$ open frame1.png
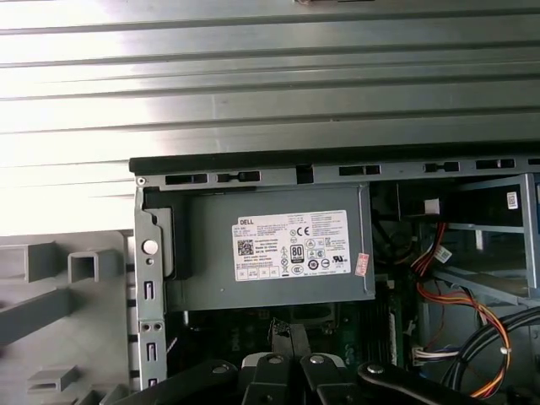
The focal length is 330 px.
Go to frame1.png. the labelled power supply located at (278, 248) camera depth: 22.4 cm.
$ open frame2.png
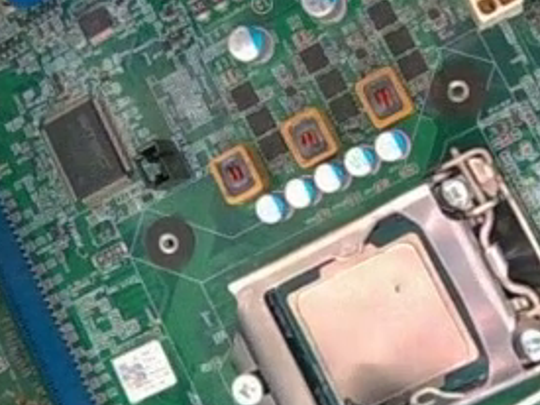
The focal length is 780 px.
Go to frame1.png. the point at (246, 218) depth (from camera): 22.4 cm.
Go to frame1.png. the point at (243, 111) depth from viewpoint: 38.6 cm.
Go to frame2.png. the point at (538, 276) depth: 16.5 cm.
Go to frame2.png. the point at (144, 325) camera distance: 19.1 cm.
